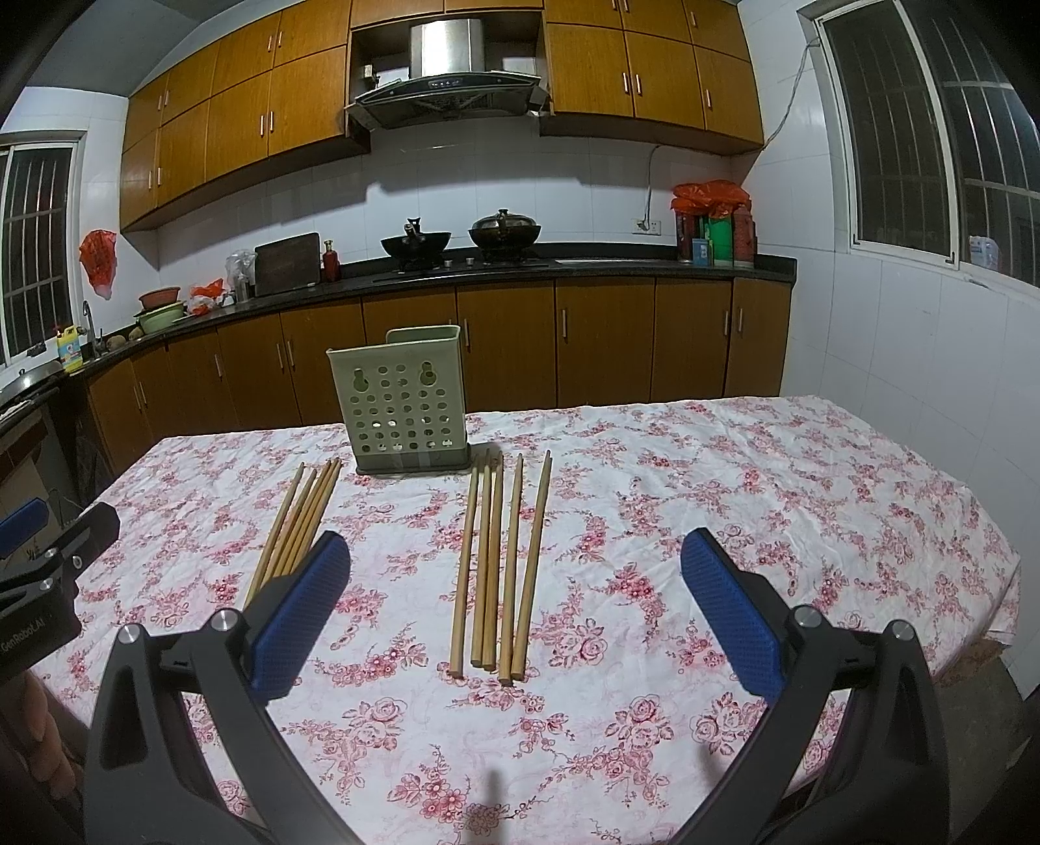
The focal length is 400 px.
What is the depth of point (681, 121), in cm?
135.4
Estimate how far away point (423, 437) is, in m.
0.414
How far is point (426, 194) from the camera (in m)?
1.773
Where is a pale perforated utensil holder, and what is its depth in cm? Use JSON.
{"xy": [402, 397], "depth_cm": 39.1}
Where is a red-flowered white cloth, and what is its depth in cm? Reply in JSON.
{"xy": [630, 714], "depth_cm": 17.5}
